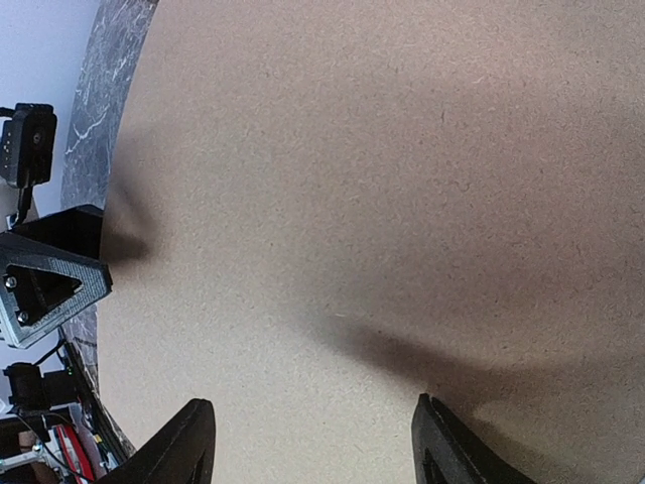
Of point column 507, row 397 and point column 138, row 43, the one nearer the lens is point column 507, row 397.
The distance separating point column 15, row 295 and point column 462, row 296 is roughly 219 mm.
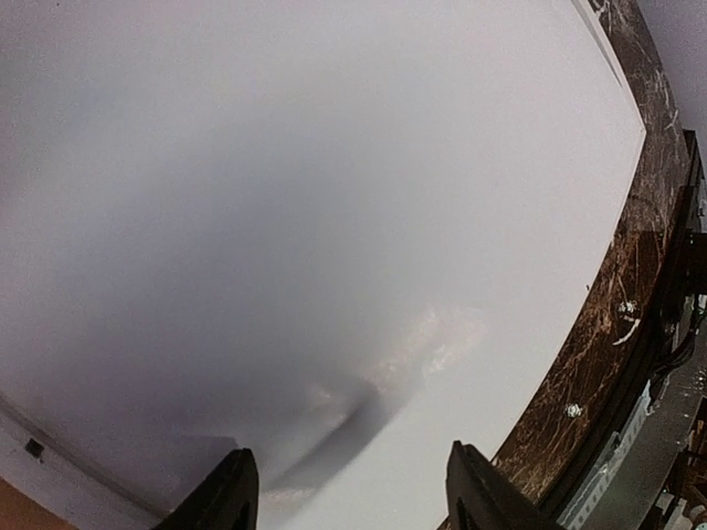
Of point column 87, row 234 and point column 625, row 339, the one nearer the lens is point column 87, row 234.
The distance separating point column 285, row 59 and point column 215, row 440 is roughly 116 mm.
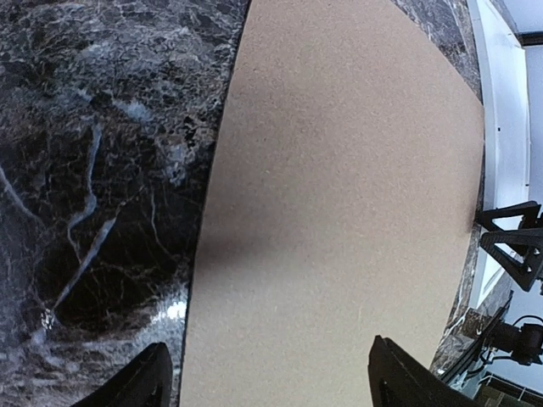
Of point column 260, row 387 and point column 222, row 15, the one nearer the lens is point column 222, row 15.
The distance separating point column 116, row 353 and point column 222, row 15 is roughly 148 mm.
